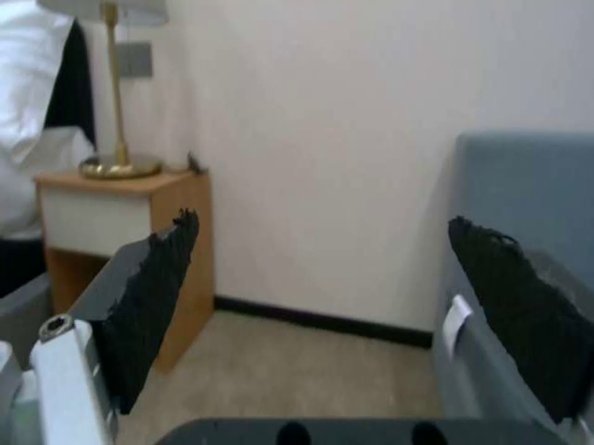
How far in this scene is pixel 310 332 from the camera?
111.0cm

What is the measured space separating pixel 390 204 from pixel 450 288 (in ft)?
0.961

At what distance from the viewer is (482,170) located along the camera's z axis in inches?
30.98

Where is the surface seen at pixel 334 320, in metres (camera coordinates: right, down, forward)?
(0.137, 0.273, 1.113)

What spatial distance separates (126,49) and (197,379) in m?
0.933

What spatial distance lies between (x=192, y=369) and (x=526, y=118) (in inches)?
45.35

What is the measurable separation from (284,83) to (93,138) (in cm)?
79.8

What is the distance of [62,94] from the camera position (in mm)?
1090

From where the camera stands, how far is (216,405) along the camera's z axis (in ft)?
2.713

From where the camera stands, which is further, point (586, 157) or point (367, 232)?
point (367, 232)

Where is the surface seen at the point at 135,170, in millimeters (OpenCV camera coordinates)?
(-489, -119, 899)

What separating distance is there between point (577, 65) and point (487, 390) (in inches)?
29.91

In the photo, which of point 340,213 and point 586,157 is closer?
point 586,157

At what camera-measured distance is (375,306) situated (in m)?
1.074

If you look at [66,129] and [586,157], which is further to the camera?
[66,129]

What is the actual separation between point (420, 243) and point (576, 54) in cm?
55.7

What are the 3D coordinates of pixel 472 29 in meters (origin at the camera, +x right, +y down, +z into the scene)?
(0.502, -0.416, 0.853)

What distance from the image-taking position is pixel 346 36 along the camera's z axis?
3.064 ft

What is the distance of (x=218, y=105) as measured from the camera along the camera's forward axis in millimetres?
1070

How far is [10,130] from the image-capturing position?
0.887 metres

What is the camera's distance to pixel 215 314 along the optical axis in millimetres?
1184
